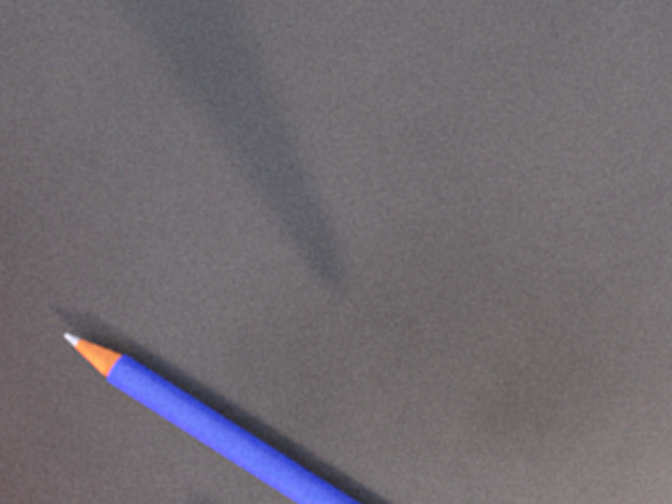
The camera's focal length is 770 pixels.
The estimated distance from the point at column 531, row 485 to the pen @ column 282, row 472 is 64 mm.
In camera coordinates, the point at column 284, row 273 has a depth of 199 mm.
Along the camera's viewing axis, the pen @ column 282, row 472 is 198 mm out.
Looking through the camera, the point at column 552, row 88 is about 180 mm away.
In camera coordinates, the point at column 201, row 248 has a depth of 203 mm.
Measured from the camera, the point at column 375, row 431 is 200 mm away.
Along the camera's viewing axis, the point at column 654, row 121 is 177 mm out.
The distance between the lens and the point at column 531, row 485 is 193 mm.
